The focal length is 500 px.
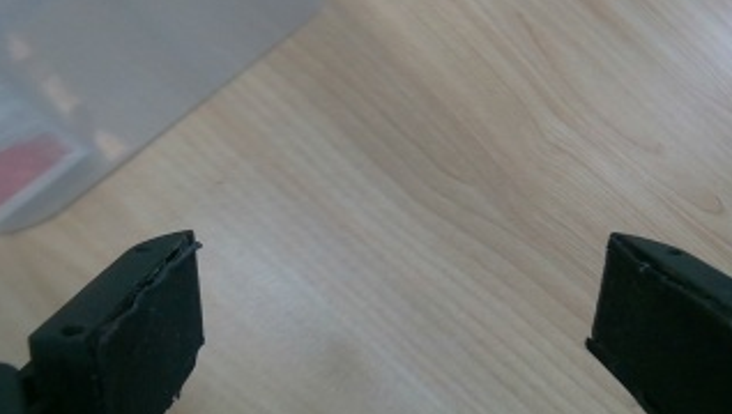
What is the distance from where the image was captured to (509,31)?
9.63 inches

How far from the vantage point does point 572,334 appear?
201 mm

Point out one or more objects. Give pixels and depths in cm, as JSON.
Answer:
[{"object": "box", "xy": [40, 54], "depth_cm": 17.6}]

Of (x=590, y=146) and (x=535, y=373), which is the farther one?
(x=590, y=146)

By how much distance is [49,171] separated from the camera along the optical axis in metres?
0.163

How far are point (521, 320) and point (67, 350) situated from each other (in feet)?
0.557

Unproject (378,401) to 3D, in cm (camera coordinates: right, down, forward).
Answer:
(0.4, 6.7, 17.0)

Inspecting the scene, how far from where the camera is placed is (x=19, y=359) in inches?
5.64

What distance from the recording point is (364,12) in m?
0.223

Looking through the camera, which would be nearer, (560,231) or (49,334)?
(49,334)

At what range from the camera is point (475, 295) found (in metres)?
0.194

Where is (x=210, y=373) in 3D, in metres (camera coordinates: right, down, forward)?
(-0.050, 0.054, 0.158)

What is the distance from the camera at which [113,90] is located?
179 mm

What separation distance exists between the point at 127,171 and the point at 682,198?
0.244 m

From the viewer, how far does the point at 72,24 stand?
0.600ft

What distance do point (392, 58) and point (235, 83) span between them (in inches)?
2.71

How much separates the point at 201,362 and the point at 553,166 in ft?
0.547
